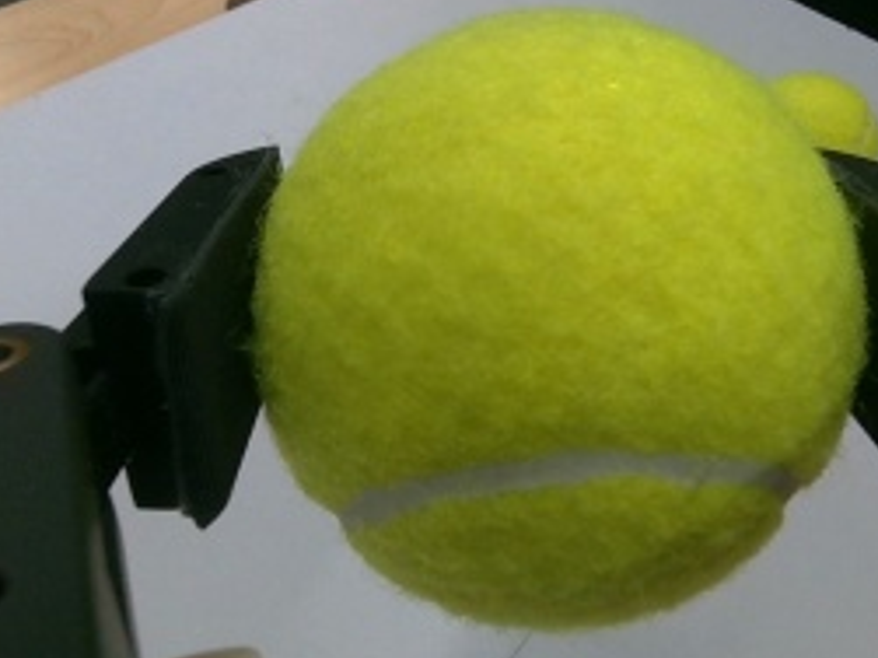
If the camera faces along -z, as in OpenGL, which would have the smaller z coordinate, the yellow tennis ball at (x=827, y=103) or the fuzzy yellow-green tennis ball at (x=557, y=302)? The yellow tennis ball
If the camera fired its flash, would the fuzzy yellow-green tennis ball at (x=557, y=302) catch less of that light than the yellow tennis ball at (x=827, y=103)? No
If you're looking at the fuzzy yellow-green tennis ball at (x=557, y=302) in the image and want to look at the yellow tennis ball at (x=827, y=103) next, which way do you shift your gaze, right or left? Right
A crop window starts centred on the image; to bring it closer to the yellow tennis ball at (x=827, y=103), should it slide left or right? Right
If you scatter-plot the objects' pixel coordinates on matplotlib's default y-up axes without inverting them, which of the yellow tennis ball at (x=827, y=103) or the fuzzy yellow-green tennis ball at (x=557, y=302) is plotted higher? The fuzzy yellow-green tennis ball
